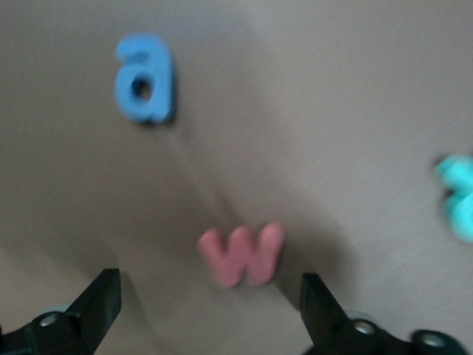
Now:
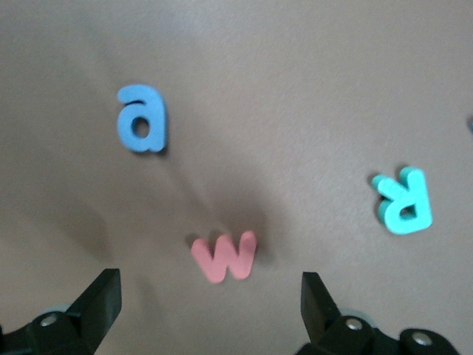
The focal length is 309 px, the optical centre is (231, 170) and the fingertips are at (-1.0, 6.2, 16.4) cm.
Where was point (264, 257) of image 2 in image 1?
[292, 259]
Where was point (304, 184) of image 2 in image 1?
[347, 166]
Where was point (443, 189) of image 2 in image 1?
out of view
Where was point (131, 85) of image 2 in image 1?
[132, 33]
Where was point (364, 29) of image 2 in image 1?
out of view
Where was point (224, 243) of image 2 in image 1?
[241, 237]
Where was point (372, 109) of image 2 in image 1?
[441, 71]
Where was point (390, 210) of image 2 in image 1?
[460, 209]
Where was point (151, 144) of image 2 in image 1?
[155, 110]
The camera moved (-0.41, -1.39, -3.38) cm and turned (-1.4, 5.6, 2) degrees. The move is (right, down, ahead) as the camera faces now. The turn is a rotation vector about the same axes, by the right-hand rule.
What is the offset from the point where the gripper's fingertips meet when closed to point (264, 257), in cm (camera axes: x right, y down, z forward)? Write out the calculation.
Same point in image 1: (292, 259)
Lens distortion: small
Without the rotation = (292, 259) rotated by (1.4, -5.6, -2) degrees = (264, 248)
Shift in y = 248 − 257 = -9 px, too small to triangulate
Depth ≈ 17.5 cm
Right of the camera = (x − centre x) × depth ÷ focal length = (264 − 231) × 17.5 ÷ 309 = 1.9 cm
Down from the camera = (y − centre y) × depth ÷ focal length = (257 − 170) × 17.5 ÷ 309 = 4.9 cm
From the fingertips = (right, down, depth) − fingertips = (1.9, 4.9, 17.5) − (-1.0, 6.2, 16.4) = (2.9, -1.3, 1.1) cm
Would the fingertips close on that exact spot? maybe
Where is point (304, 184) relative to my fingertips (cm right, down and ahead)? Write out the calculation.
Same point in image 1: (347, 166)
Lens distortion: small
Without the rotation = (347, 166) rotated by (1.4, -5.6, -2) degrees = (313, 155)
Shift in y = 155 − 184 = -29 px
Pixels from centre = 155 − 170 = -15 px
Depth = (focal length × move down − pixels from centre × move ahead) ÷ shift = (309 × (-1.39) − (-15) × (-3.38)) ÷ (-29) = (-429.51 − 50.7) ÷ (-29) = -480.21 ÷ (-29) = 16.6 cm
Right of the camera = (x − centre x) × depth ÷ focal length = (304 − 231) × 16.6 ÷ 309 = 3.9 cm
Down from the camera = (y − centre y) × depth ÷ focal length = (184 − 170) × 16.6 ÷ 309 = 0.8 cm
From the fingertips = (right, down, depth) − fingertips = (3.9, 0.8, 16.6) − (-1.0, 6.2, 16.4) = (4.9, -5.4, 0.2) cm
Would the fingertips close on that exact spot? no
